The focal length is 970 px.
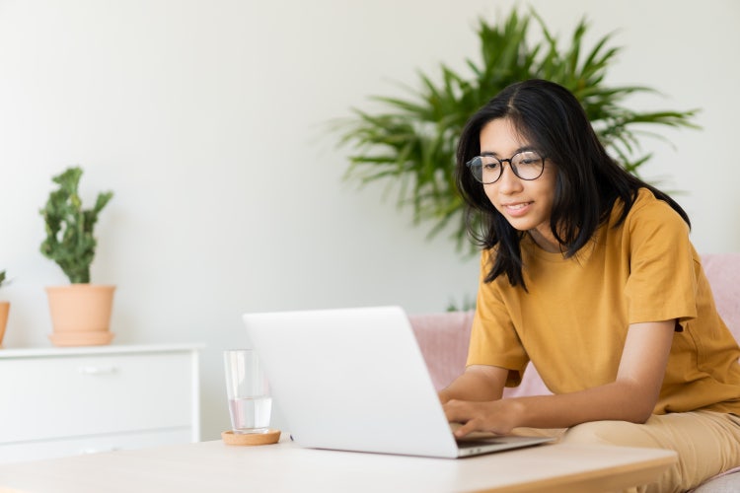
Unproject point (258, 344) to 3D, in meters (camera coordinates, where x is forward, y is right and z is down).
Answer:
(1.39, -0.16, 0.14)

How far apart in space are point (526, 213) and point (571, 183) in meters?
0.09

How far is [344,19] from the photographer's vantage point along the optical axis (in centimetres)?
377

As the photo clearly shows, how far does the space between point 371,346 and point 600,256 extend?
71 cm

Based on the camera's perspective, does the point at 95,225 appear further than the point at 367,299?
No

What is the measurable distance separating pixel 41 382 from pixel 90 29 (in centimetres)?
121

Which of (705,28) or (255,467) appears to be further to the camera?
(705,28)

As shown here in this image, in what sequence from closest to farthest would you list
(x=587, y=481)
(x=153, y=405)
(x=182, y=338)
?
1. (x=587, y=481)
2. (x=153, y=405)
3. (x=182, y=338)

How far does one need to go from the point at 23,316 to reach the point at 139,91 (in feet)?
2.77

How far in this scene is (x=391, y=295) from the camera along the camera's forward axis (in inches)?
152

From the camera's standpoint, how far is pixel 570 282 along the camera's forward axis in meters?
1.77

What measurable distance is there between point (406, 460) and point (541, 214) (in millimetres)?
647

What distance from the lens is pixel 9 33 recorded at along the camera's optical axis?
3.03 metres

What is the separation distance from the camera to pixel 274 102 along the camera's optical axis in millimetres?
3578

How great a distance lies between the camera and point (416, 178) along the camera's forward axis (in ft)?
12.3

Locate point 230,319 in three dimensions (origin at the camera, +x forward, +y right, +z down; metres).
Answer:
(3.44, -0.50, 0.26)

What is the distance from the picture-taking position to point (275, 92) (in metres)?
3.58

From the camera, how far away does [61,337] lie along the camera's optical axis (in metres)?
2.87

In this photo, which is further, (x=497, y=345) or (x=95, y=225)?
(x=95, y=225)

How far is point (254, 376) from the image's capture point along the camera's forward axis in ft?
4.84

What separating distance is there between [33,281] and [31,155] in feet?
1.31

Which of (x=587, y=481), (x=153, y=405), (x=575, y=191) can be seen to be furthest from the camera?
(x=153, y=405)

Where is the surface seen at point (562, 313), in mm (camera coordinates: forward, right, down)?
(1784, 356, 123)
